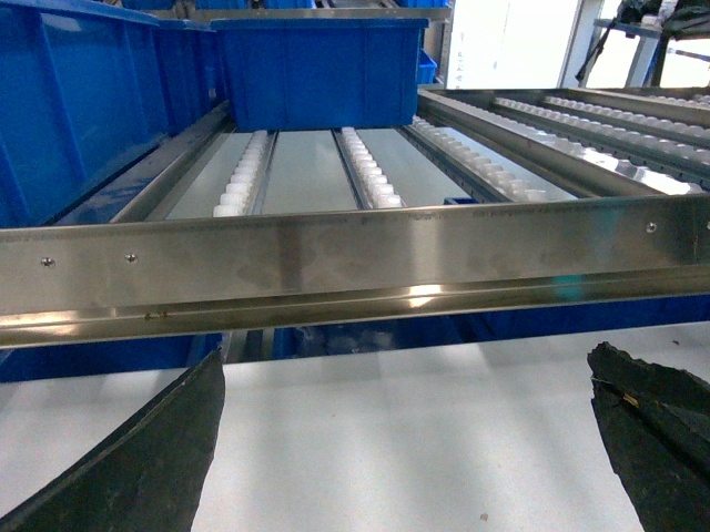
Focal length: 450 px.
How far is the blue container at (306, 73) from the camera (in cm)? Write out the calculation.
Real span ≈ 31.3 cm
Opposite edges: (227, 75), (415, 72)
Span in pixels = √((415 - 227)² + (75 - 72)²) = 188 px
Distance from the camera = focal length · real span / span in pixels = 450 · 31.3 / 188 = 74.9 cm
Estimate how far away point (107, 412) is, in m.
0.390
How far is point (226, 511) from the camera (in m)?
0.325
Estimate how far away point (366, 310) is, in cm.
37.7
